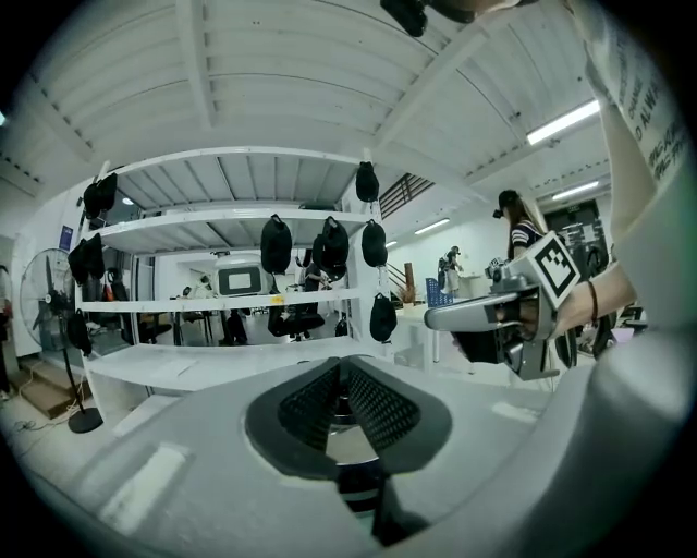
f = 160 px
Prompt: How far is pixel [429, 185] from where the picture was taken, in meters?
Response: About 3.275 m.

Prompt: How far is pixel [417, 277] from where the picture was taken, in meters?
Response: About 4.895 m.

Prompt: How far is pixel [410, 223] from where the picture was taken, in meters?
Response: About 5.056 m.

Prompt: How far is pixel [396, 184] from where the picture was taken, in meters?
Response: About 4.343 m.

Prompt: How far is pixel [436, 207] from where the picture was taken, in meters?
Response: About 4.008 m.

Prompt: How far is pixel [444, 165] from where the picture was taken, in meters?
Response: About 2.244 m.

